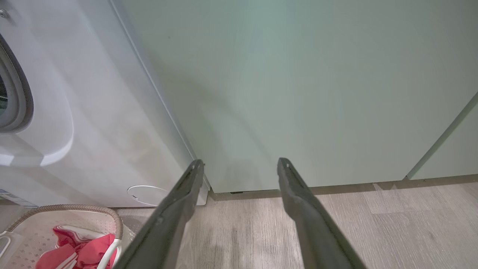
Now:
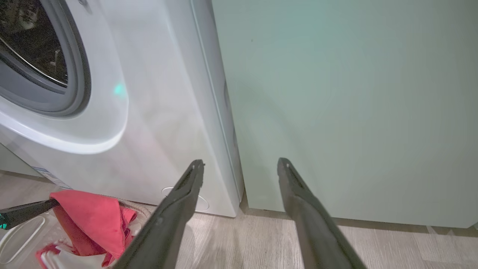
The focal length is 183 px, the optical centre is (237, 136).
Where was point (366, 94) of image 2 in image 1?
[280, 75]
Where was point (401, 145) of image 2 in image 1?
[322, 116]
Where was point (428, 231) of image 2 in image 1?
[374, 188]
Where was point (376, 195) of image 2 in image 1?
[318, 162]
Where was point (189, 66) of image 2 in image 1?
[119, 67]
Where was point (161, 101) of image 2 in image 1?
[101, 103]
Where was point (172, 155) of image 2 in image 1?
[127, 154]
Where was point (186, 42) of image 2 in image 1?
[111, 44]
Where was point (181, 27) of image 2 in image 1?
[102, 31]
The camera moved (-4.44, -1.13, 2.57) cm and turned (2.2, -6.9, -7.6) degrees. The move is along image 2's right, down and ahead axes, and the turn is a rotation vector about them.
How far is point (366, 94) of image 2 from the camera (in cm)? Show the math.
Match in image 1: (280, 75)
Lens distortion: small
Corrected for the turn = (280, 75) rotated by (-2.2, 6.9, 7.6) degrees = (311, 88)
Shift in x = 311 - 366 = -55 px
Pixels from centre = 311 - 237 = 74 px
Depth = (focal length × move right - pixels from centre × move ahead) / shift = (183 × (-4.44) - 74 × 2.57) / (-55) = (-812.52 - 190.18) / (-55) = -1002.7 / (-55) = 18.2 cm
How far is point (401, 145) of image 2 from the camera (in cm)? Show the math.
Match in image 1: (322, 116)
Lens distortion: too large to triangulate
Depth ≈ 20.6 cm
